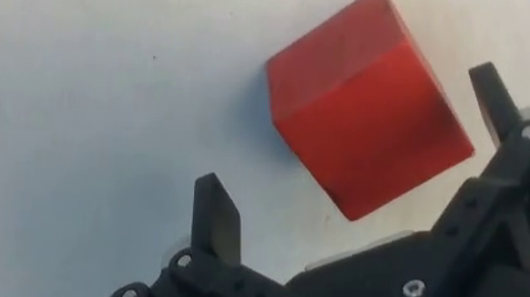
How wide does the red block @ column 361, row 111 measure in metres? Answer: 0.048 m
